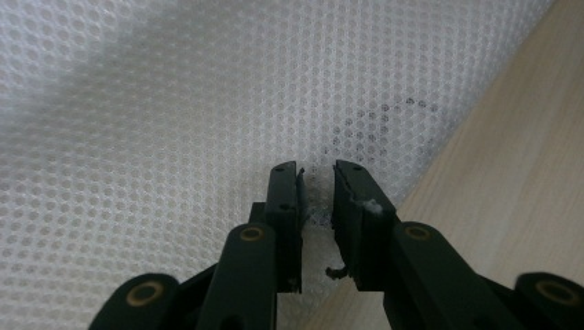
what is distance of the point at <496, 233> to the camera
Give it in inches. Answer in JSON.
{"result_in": 6}
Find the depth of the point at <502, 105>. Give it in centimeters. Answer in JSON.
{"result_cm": 15}
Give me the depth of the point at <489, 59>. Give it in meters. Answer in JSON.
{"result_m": 0.10}
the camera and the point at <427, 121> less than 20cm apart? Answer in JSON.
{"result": true}
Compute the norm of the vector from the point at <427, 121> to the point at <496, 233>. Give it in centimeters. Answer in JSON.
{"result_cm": 8}
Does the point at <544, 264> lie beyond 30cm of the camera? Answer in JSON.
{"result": false}
